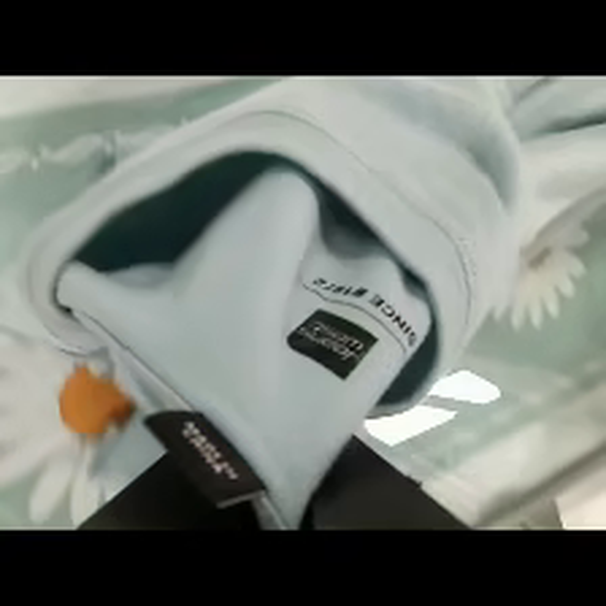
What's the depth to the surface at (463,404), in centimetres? Around 45.1 centimetres
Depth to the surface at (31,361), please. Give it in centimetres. Around 30.5 centimetres
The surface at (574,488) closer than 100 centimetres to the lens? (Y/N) Y
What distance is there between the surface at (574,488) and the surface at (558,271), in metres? Around 0.170 metres
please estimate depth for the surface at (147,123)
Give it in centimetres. Around 32.0 centimetres
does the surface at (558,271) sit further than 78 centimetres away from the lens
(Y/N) N
